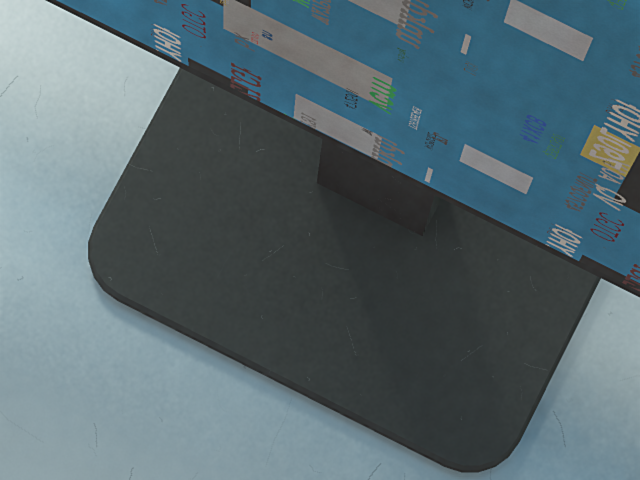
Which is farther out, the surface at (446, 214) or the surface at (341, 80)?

surface at (446, 214)

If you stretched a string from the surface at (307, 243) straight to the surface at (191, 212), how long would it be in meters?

0.06

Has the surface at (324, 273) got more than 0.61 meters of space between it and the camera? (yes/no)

Yes.

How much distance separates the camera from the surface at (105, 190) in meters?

1.33

